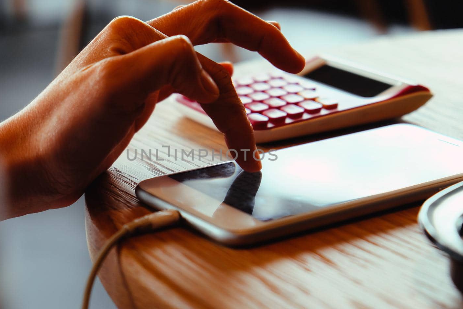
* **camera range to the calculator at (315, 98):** 0.397 m.
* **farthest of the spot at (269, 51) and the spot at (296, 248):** The spot at (269, 51).
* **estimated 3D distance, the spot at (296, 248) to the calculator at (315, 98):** 0.127 m.
